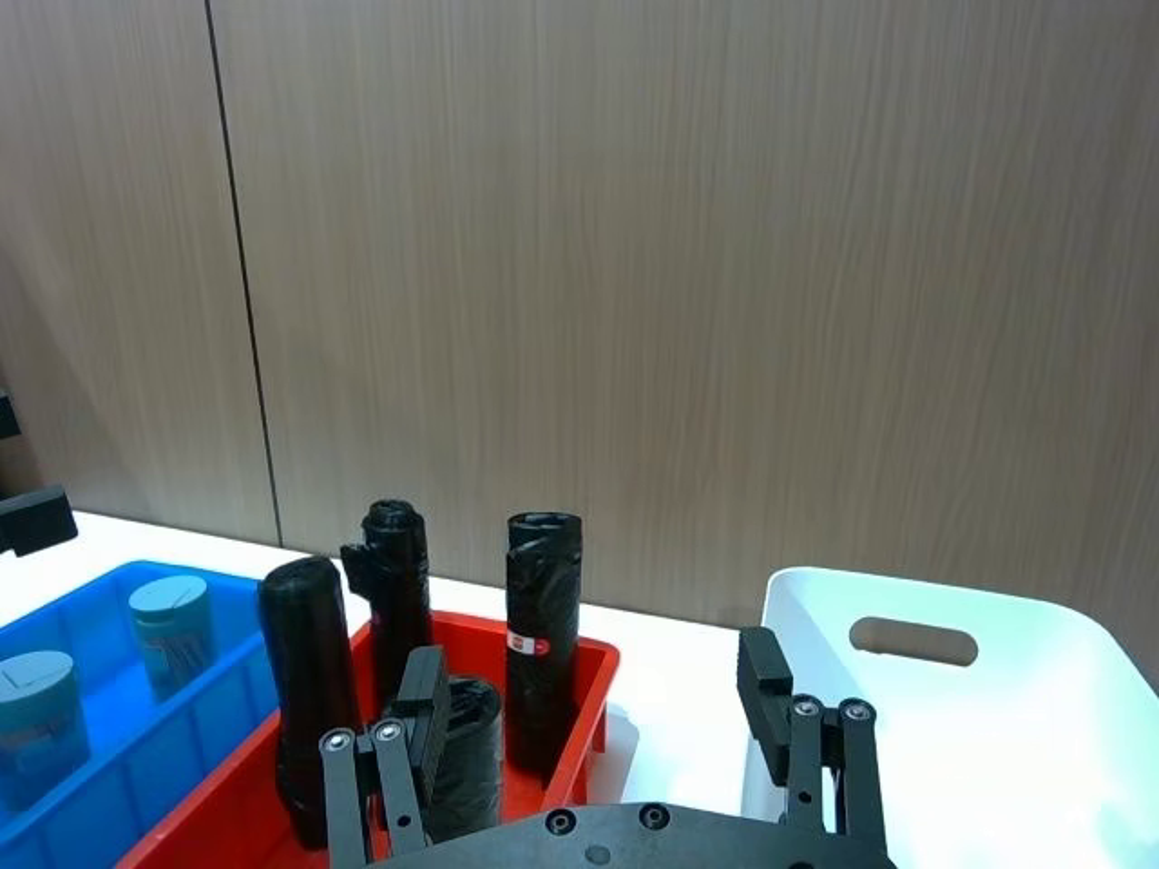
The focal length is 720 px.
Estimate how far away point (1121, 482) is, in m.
0.495
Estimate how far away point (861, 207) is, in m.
0.494
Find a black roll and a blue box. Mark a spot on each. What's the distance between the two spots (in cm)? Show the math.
Black roll: pixel (299, 596), depth ≈ 35.3 cm
Blue box: pixel (154, 750), depth ≈ 39.7 cm
Offset in the image plane ≈ 13.9 cm
Depth offset = 39.7 - 35.3 = 4.4 cm
Total distance = √(offset in the image plane² + depth offset²) = √(13.9² + 4.4²) = 14.6 cm
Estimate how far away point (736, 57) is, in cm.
49.0
